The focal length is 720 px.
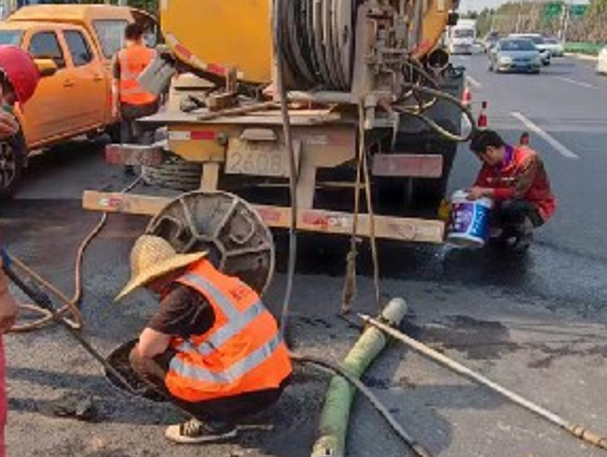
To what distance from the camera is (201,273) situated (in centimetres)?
289

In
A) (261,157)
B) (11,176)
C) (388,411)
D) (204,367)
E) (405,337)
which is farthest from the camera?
(11,176)

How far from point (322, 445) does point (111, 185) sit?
5622mm

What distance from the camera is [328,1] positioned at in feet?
13.3

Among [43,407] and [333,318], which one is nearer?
[43,407]

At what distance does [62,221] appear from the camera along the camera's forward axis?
6.60 metres

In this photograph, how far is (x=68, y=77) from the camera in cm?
841

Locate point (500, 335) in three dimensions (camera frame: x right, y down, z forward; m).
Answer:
(1.15, 0.65, 4.56)

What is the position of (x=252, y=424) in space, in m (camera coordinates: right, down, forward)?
(-0.24, 0.90, 3.29)

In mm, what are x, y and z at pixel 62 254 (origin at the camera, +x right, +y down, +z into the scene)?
(-1967, 213, 5651)

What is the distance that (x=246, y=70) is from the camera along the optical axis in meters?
5.41

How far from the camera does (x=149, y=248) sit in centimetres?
363

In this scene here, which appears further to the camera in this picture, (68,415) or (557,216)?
(557,216)

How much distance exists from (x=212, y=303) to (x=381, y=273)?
111 inches

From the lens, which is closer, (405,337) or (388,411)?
(388,411)

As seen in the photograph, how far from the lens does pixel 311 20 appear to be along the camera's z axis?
13.6 feet

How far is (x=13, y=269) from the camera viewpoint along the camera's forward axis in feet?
10.6

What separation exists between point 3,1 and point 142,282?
39.6 feet

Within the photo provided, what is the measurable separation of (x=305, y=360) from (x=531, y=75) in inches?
1044

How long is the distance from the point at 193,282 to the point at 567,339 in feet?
8.74

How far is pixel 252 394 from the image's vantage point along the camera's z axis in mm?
3003

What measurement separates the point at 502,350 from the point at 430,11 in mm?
3317

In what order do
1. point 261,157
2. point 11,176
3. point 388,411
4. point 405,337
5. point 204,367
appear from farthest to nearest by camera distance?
1. point 11,176
2. point 261,157
3. point 405,337
4. point 388,411
5. point 204,367
